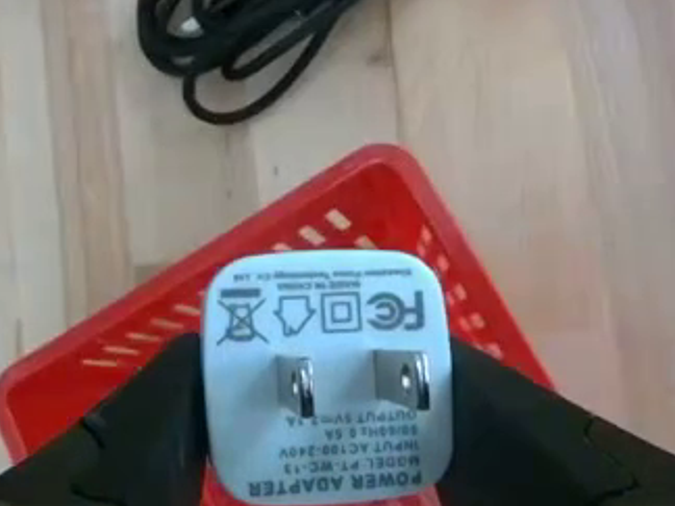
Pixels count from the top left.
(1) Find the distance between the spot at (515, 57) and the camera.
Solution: 7.5 inches
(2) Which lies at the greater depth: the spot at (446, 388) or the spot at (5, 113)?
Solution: the spot at (5, 113)
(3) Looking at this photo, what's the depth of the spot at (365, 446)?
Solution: 3.3 inches
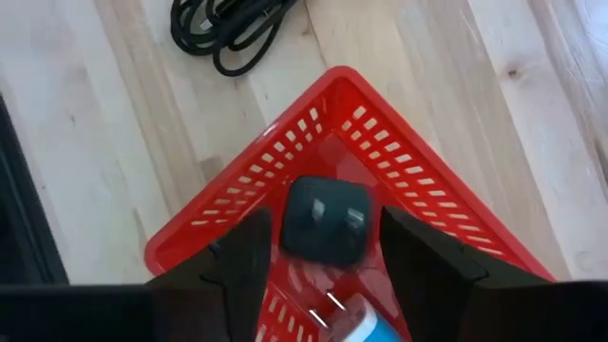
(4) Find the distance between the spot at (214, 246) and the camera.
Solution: 2.9 inches
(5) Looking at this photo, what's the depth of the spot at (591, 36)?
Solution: 6.8 inches
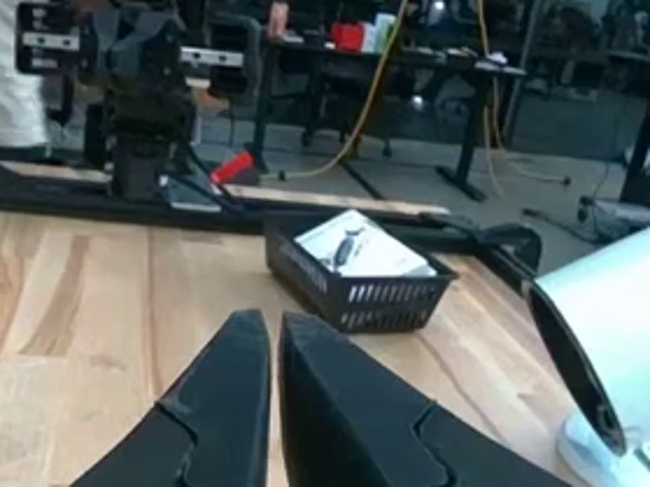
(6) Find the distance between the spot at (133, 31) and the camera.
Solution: 21.5 inches
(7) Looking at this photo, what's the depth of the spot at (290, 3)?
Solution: 168.9 inches
